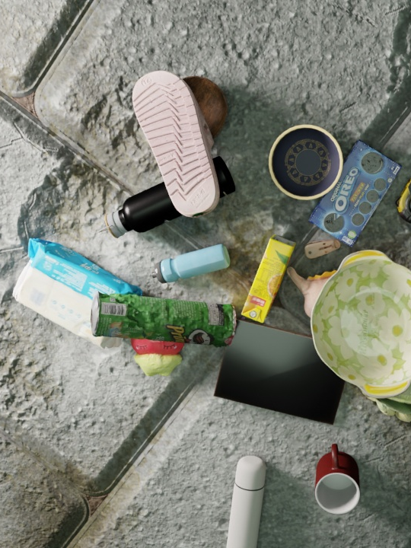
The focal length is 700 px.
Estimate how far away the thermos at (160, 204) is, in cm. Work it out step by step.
Edge pixels: (108, 228), (230, 172)
True size across the line of sight ≈ 21.5 cm
Size in pixels = √((230 - 108)² + (228 - 172)²) = 134 px
Depth = focal length · true size / size in pixels = 700 · 21.5 / 134 = 112.3 cm
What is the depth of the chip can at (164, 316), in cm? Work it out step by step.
Edge pixels: (91, 312), (236, 324)
True size across the line of sight ≈ 23.1 cm
Size in pixels = √((236 - 91)² + (324 - 312)²) = 145 px
Depth = focal length · true size / size in pixels = 700 · 23.1 / 145 = 111.5 cm
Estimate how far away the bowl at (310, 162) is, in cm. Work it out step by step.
Edge pixels: (306, 124), (306, 200)
True size across the line of sight ≈ 11.8 cm
Size in pixels = 200 - 124 = 76 px
Depth = focal length · true size / size in pixels = 700 · 11.8 / 76 = 108.7 cm
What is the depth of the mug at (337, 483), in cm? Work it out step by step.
Edge pixels: (337, 444), (337, 514)
True size across the line of sight ≈ 11.6 cm
Size in pixels = 514 - 444 = 70 px
Depth = focal length · true size / size in pixels = 700 · 11.6 / 70 = 116.0 cm
